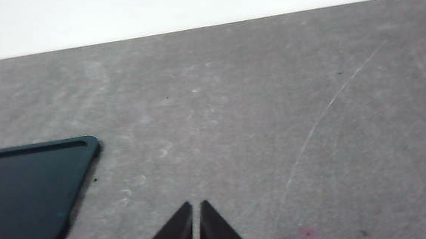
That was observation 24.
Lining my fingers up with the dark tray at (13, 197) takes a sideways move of 17.6 centimeters left.
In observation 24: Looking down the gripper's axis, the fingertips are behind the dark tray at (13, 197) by 18.0 centimeters.
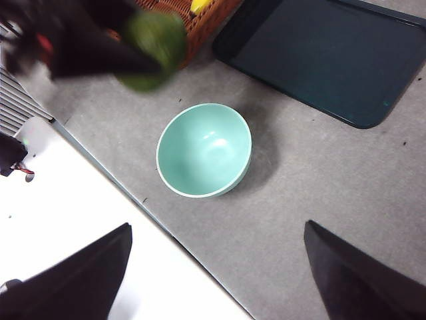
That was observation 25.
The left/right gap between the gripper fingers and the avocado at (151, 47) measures 5.3 centimeters left.
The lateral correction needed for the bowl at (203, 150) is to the left.
